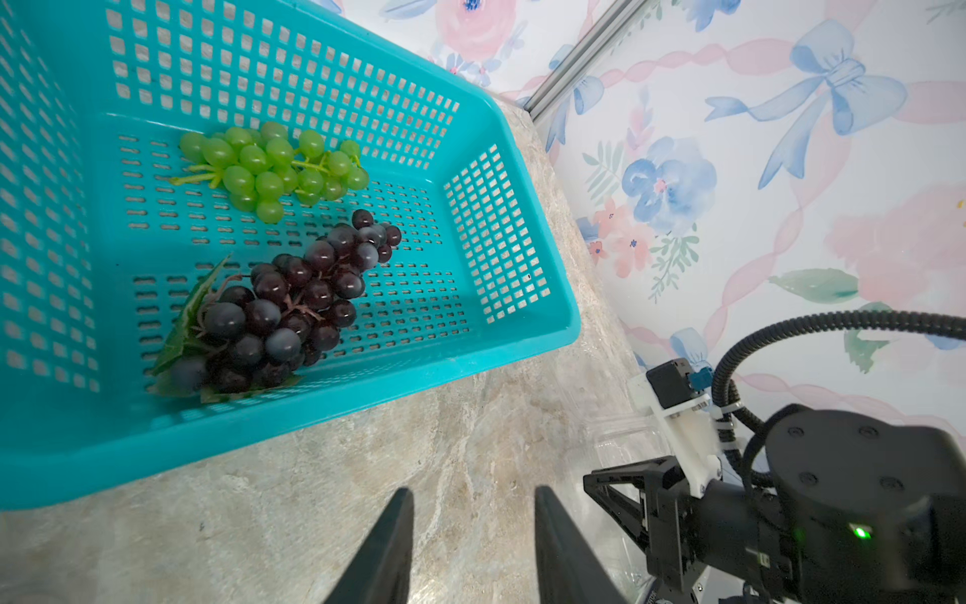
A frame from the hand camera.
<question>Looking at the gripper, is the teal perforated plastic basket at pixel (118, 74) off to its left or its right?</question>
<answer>left</answer>
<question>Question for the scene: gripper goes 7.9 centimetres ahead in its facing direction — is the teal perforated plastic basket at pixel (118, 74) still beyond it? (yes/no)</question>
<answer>Yes</answer>
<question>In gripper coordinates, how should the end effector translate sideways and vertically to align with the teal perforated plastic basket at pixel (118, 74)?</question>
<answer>Left 22.5 centimetres, then up 11.6 centimetres</answer>
